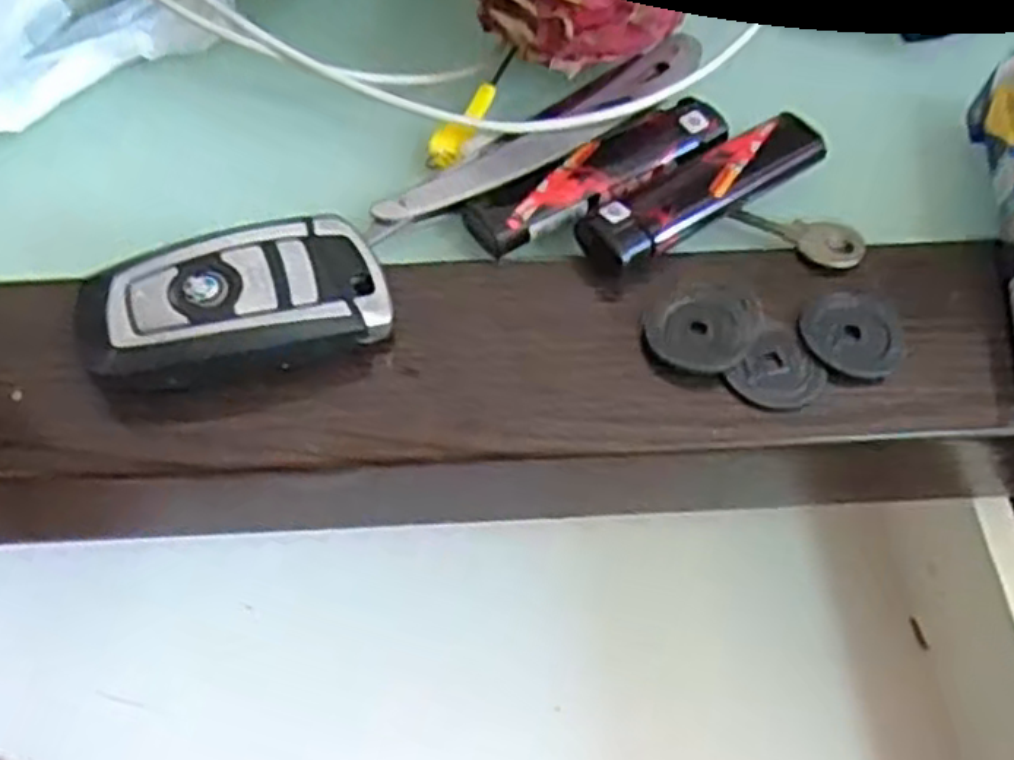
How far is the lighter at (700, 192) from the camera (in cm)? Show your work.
Endpoints: (583, 254), (819, 133)
Real size ≈ 7.3 cm
Size in pixels = √((819 - 583)² + (254 - 133)²) = 265 px
Focal length ≈ 990 px
Distance from the camera = focal length · real size / size in pixels = 990 · 7.3 / 265 = 27.3 cm
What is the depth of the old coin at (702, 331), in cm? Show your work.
Endpoints: (641, 323), (764, 323)
Real size ≈ 3.1 cm
Size in pixels = 764 - 641 = 123 px
Distance from the camera = focal length · real size / size in pixels = 990 · 3.1 / 123 = 25.0 cm
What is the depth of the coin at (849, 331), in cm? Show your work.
Endpoints: (798, 333), (902, 333)
Real size ≈ 2.7 cm
Size in pixels = 902 - 798 = 104 px
Distance from the camera = focal length · real size / size in pixels = 990 · 2.7 / 104 = 25.7 cm
